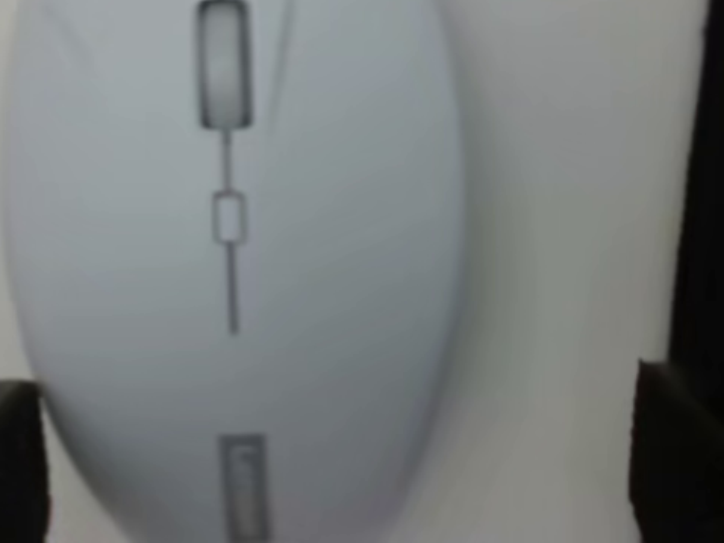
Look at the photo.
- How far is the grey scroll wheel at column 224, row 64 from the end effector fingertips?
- 49 mm.
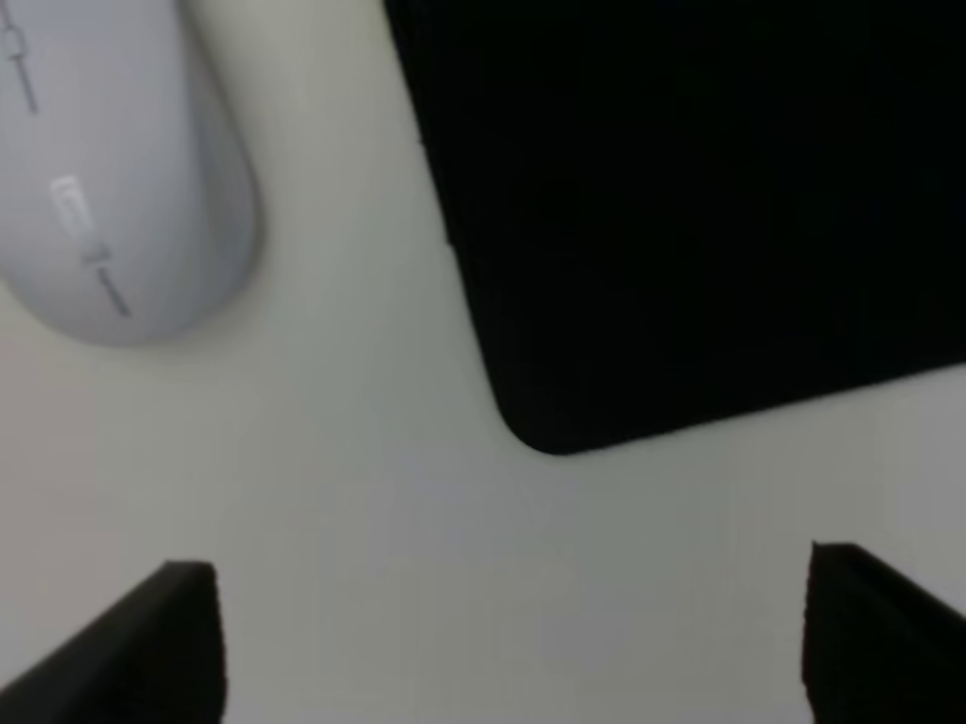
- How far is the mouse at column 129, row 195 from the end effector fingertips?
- 122 mm.
